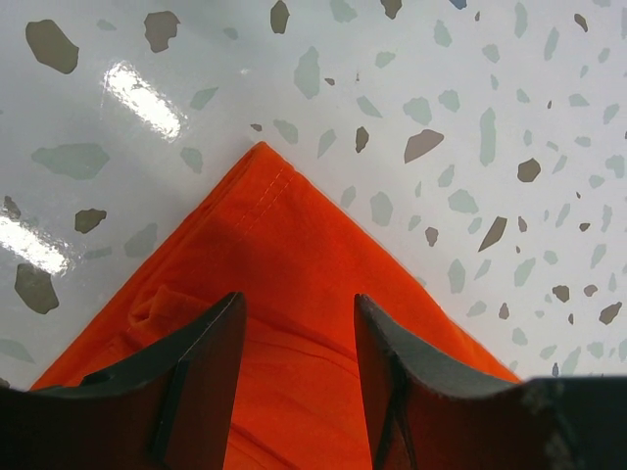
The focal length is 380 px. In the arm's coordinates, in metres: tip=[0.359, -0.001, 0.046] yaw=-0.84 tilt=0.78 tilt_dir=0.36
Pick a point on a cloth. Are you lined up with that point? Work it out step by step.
Cloth: pixel (266, 237)
Spot straight below the gripper: (277, 282)
Gap right in the image ≈ -0.005 m
Gap up in the image ≈ 0.022 m
Image right, in the arm's axes = (cos(yaw), sin(yaw)) = (cos(-0.84), sin(-0.84)) = (0.667, -0.745)
Image up, in the arm's axes = (-sin(yaw), cos(yaw)) = (0.745, 0.667)
Move = gap right * image right + gap up * image up = -0.005 * (0.667, -0.745) + 0.022 * (0.745, 0.667) = (0.013, 0.018) m
Target = tip + move = (0.359, -0.001) + (0.013, 0.018) = (0.372, 0.017) m
Distance to move = sqrt(0.013^2 + 0.018^2) = 0.022 m
Lined up (within 0.02 m)? 0.022 >= 0.02, so no
